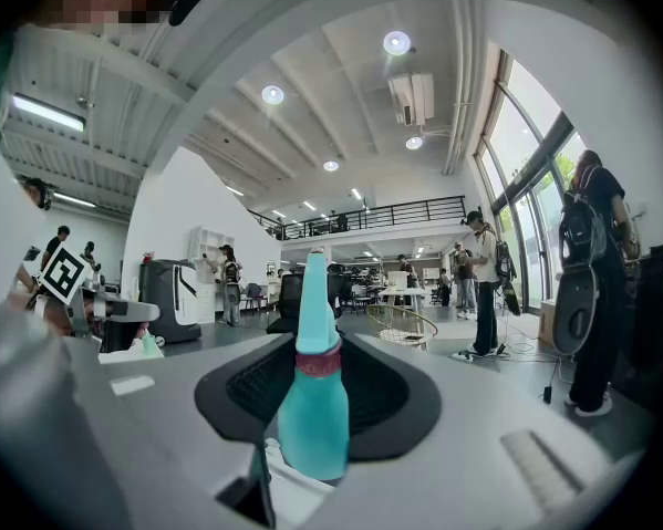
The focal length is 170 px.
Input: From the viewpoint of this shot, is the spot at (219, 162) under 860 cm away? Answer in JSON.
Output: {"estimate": true}
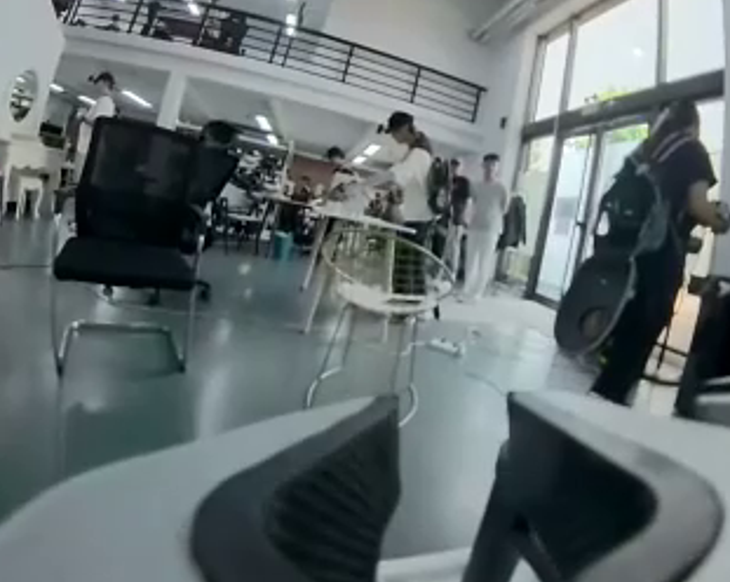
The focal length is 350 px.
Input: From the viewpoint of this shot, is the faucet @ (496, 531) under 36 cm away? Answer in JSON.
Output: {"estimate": true}
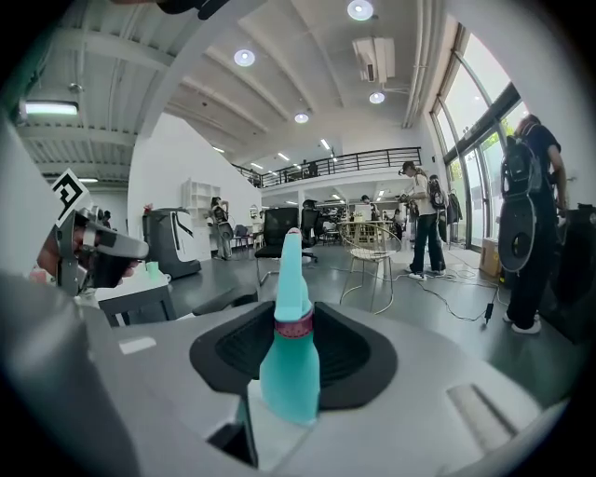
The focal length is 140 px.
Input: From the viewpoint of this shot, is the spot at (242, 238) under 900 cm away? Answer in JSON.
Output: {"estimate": true}
